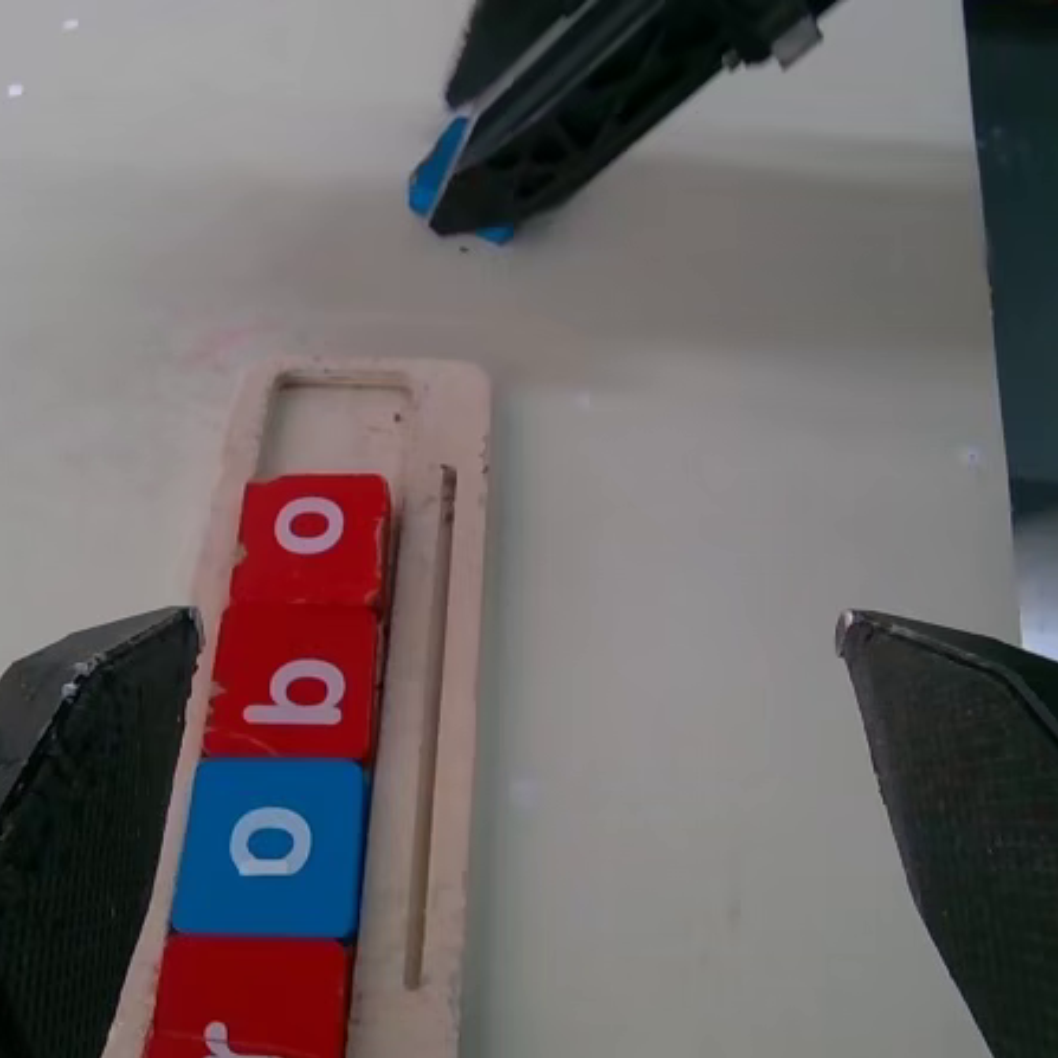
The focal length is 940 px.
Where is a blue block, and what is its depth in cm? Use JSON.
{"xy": [273, 857], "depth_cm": 16.2}
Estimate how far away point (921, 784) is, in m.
0.09
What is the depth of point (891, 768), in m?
0.09
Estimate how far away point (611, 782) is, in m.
0.18
